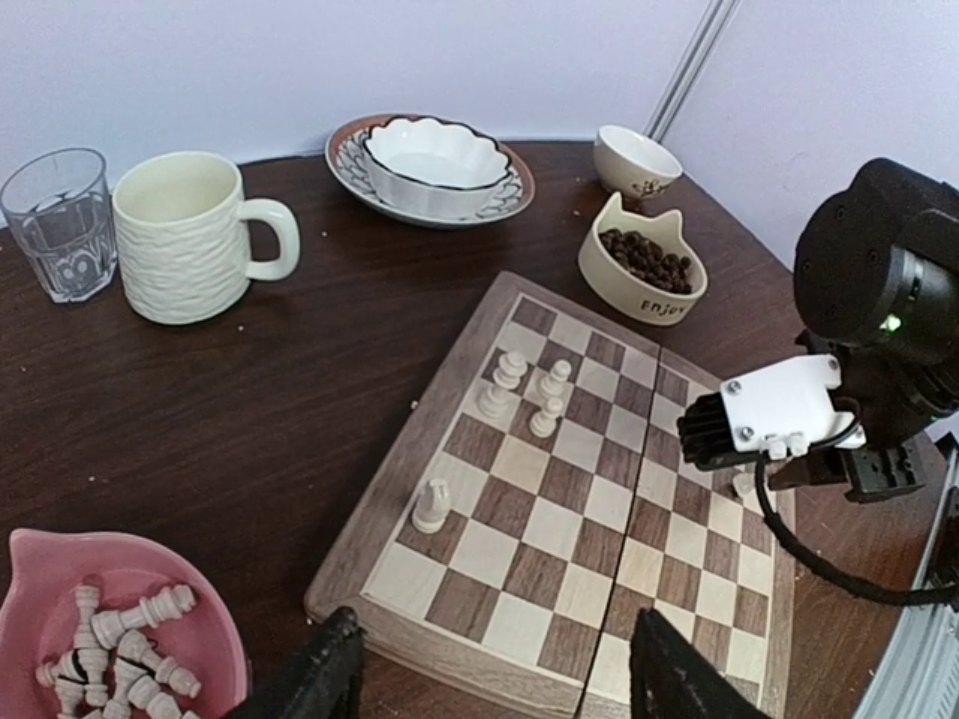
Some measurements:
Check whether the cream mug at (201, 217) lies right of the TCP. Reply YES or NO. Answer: NO
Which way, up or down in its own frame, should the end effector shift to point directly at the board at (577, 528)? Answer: For pointing at the board at (577, 528), the required vertical shift in the gripper's own frame is down.
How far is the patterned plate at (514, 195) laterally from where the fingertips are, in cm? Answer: Measured sideways from the fingers, the position of the patterned plate at (514, 195) is 1.5 centimeters to the right.
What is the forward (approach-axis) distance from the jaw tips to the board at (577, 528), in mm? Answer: Along where the gripper points, the separation between its tips and the board at (577, 528) is 152 millimeters.
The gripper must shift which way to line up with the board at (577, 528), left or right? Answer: Compared with the jaws, the board at (577, 528) is off to the right.
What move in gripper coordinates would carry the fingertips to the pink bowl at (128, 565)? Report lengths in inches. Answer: In the end effector's own frame, reaching the pink bowl at (128, 565) takes a move of 7.1 inches to the left, 3.0 inches down and 2.8 inches forward.
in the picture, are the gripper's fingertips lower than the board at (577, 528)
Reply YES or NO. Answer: YES.
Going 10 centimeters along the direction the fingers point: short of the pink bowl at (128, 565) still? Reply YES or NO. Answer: NO
